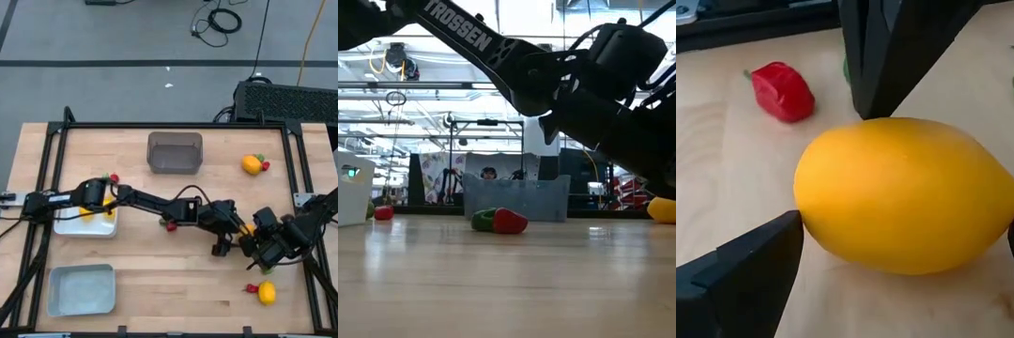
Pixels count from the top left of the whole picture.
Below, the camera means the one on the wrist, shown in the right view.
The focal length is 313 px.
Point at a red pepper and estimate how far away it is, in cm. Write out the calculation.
Position in the image: (783, 91)
Edges: (767, 64), (796, 121)
Apparent size = sqrt((796 - 767)**2 + (121 - 64)**2) = 64 px
True size ~ 3.5 cm
Depth = focal length * true size / apparent size = 313 * 3.5 / 64 = 17.1 cm
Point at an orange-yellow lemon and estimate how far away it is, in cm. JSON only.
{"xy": [907, 195], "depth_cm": 8.3}
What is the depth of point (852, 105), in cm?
17.6
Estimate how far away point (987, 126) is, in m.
0.16
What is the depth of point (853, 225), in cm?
8.7
